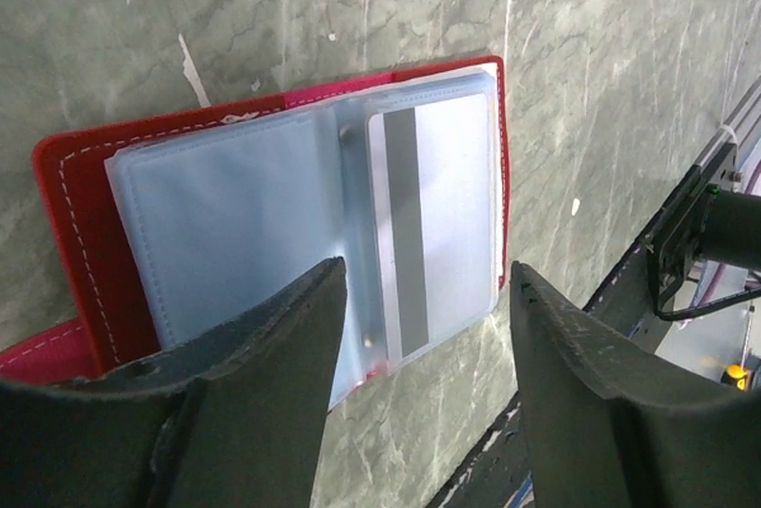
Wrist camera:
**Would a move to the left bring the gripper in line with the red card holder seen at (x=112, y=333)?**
yes

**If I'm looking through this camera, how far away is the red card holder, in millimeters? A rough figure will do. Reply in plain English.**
The red card holder sits 122 millimetres from the camera.

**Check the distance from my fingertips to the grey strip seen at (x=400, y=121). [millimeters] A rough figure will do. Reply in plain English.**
Distance from the fingertips to the grey strip: 48 millimetres.

